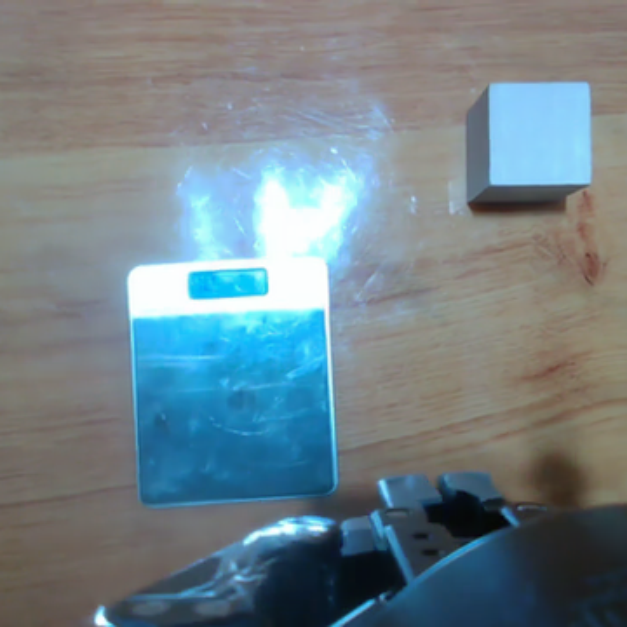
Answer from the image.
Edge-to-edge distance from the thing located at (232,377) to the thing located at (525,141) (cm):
8.2 cm
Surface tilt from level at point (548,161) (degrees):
2°
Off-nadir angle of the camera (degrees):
3°
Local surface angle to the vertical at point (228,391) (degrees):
88°
